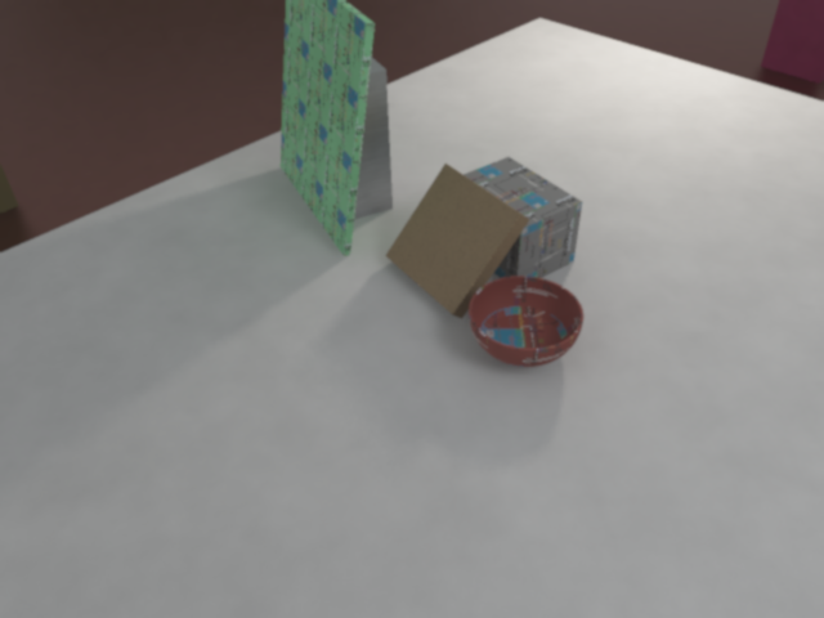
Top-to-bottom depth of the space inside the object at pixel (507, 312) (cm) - 2.8 cm
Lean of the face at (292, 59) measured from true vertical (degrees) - 10°
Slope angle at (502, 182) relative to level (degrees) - 0°
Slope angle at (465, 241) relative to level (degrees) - 47°
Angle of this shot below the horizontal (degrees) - 41°
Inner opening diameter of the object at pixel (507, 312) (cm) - 8.0 cm
